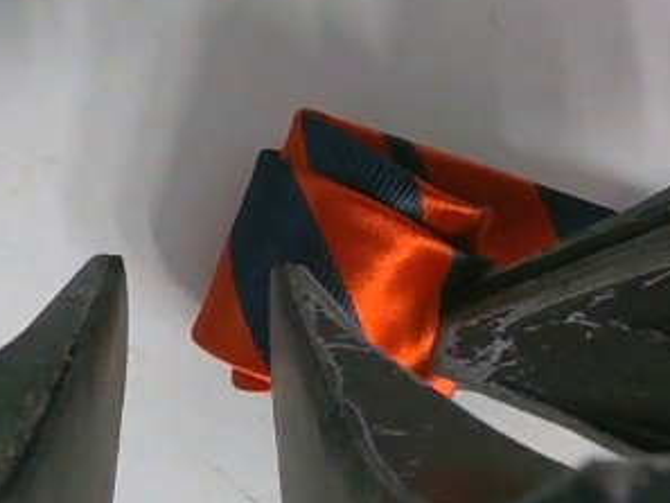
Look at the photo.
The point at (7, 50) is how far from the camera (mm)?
172mm
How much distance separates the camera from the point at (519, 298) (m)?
0.182m
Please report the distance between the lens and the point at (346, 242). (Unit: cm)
17.3cm
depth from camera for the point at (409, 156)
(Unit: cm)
20.2cm
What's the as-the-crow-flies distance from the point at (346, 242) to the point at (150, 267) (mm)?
43mm
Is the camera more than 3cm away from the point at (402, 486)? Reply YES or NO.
YES
